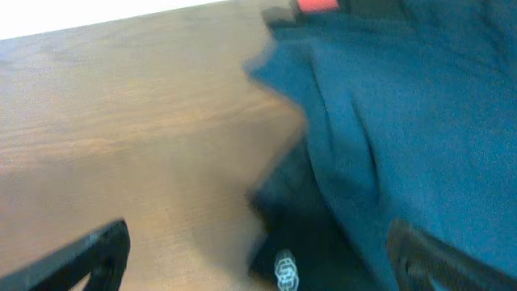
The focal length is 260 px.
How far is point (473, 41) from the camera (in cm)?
32.4
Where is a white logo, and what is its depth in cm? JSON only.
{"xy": [284, 271], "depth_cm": 21.3}
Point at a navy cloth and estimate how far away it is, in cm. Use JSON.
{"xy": [405, 138], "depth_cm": 24.6}
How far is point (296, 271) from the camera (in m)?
0.212
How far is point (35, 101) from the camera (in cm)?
37.9
